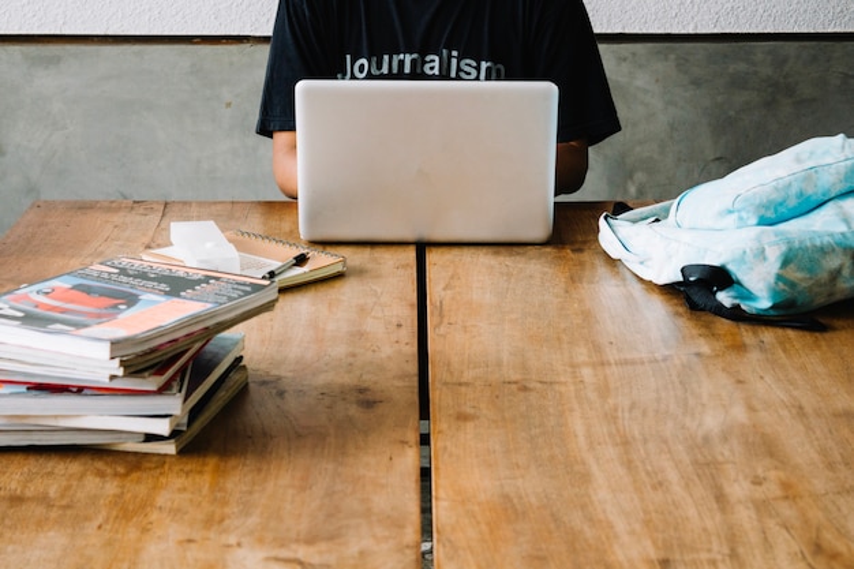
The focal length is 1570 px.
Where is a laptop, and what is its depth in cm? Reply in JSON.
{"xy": [424, 161], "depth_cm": 196.0}
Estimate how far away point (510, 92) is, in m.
1.929
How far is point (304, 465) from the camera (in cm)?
145.8
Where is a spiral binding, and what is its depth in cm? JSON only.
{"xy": [284, 243], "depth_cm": 197.0}
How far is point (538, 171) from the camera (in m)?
1.970
